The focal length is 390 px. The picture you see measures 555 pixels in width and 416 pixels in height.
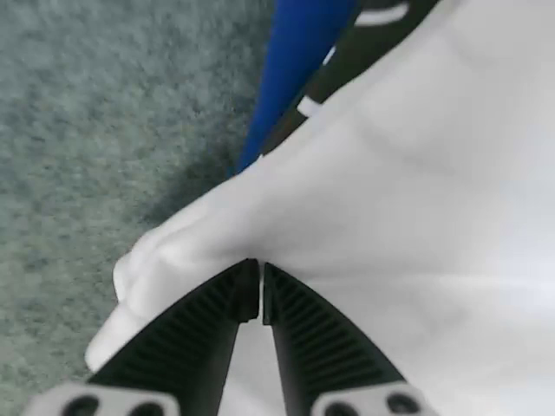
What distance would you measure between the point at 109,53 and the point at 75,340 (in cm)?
12.7

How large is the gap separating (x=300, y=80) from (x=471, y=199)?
71 mm

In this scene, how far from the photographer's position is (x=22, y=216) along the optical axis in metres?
0.15

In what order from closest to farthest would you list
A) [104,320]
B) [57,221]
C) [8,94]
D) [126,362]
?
1. [126,362]
2. [8,94]
3. [57,221]
4. [104,320]

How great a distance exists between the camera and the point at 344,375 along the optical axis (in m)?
0.09

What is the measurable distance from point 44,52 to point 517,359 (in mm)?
215

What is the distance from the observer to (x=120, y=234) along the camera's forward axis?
15.3cm

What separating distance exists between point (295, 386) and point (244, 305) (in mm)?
36

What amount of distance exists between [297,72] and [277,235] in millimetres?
52

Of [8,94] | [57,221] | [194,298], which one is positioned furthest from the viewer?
[57,221]

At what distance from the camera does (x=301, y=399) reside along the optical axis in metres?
0.08

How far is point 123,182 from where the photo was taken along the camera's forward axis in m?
0.14

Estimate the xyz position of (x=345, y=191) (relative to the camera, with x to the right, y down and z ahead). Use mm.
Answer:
(19, -6, 127)

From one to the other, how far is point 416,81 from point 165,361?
0.340ft

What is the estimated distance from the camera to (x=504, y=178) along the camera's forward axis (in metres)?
0.14

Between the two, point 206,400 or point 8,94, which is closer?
point 206,400

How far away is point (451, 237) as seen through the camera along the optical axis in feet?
0.45

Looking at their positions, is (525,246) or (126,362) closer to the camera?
(126,362)

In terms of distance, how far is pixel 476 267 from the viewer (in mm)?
146

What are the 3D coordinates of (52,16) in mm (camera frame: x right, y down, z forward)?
(-72, -60, 121)

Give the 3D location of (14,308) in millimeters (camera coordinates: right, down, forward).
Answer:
(-119, 44, 171)

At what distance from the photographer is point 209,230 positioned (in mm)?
130

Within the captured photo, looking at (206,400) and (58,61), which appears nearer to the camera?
(206,400)
